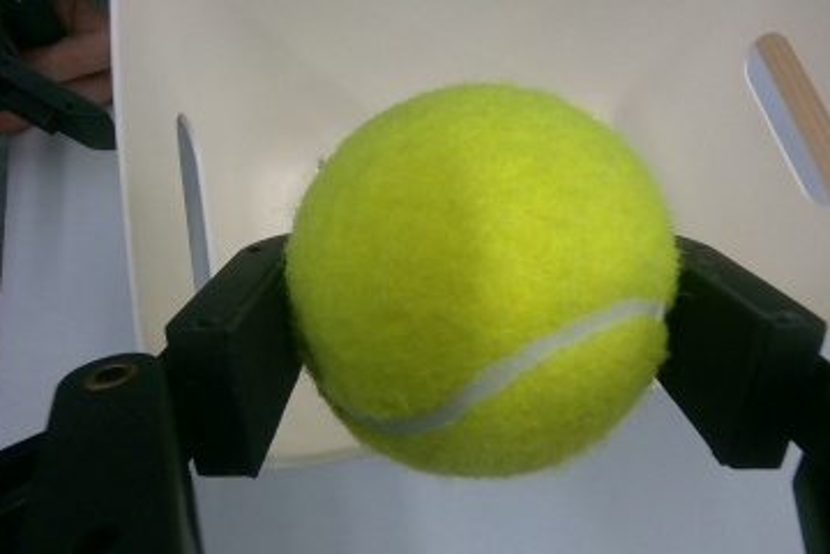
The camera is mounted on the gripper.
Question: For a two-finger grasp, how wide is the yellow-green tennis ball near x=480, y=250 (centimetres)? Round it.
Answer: 6 cm

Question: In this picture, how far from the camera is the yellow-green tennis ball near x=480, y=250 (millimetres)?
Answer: 68 mm

